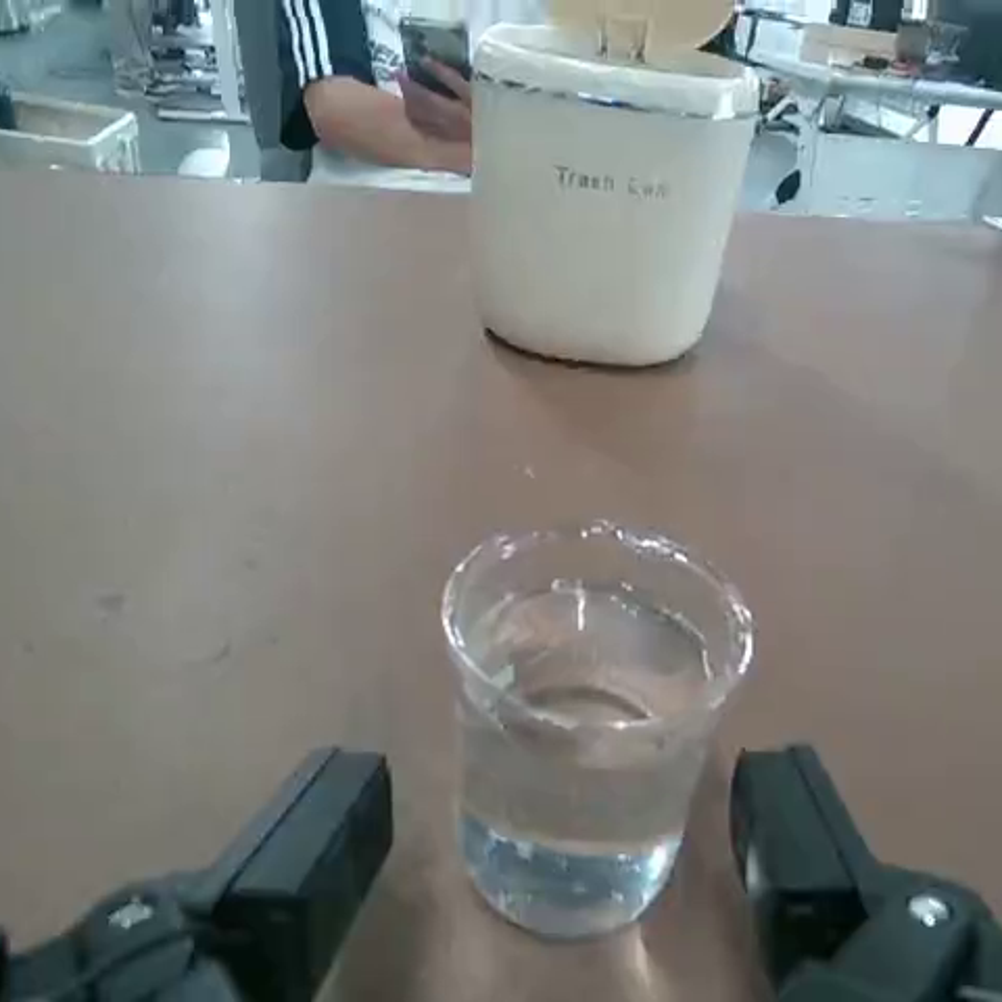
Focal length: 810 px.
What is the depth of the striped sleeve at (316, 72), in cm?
108.9
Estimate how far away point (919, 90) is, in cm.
217.0
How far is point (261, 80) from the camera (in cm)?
111.6
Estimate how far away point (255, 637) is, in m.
0.231
